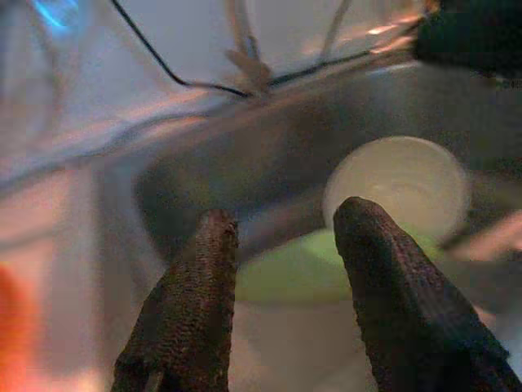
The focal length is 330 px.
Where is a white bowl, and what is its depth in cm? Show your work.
Location: (409, 175)
Endpoints: (331, 177), (468, 194)
Apparent size = √((468 - 331)² + (194 - 177)²) = 138 px
Real size ≈ 16.3 cm
Depth = focal length × real size / apparent size = 330 × 16.3 / 138 = 39.0 cm
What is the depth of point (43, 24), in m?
0.38
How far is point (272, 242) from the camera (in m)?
0.45
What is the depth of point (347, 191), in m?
0.45
